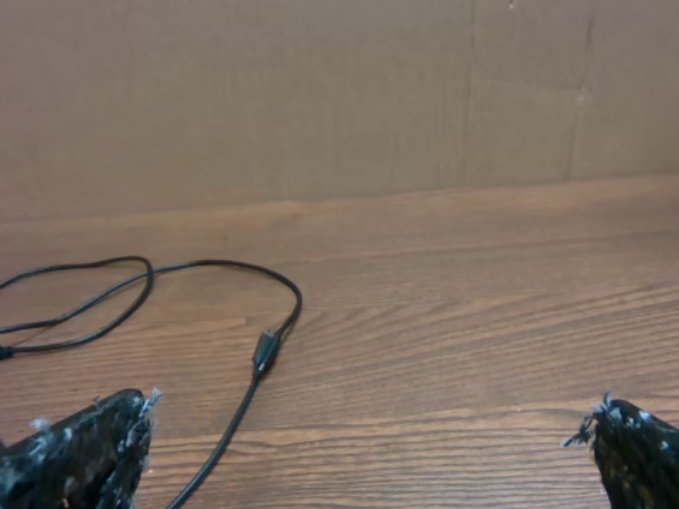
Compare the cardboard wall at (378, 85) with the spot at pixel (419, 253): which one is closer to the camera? The spot at pixel (419, 253)
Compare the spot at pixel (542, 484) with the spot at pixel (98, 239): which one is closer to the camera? The spot at pixel (542, 484)
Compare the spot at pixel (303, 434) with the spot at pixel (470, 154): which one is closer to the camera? The spot at pixel (303, 434)
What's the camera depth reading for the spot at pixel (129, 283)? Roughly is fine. 48cm
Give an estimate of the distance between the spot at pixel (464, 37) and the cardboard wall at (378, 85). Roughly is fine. 12cm
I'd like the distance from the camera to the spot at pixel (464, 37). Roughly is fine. 53cm
